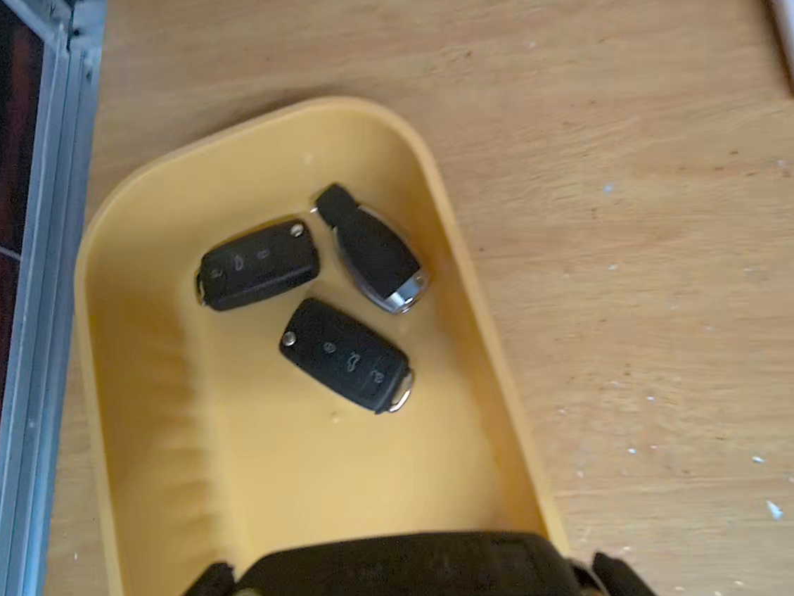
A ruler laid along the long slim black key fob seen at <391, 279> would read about 7.7 cm.
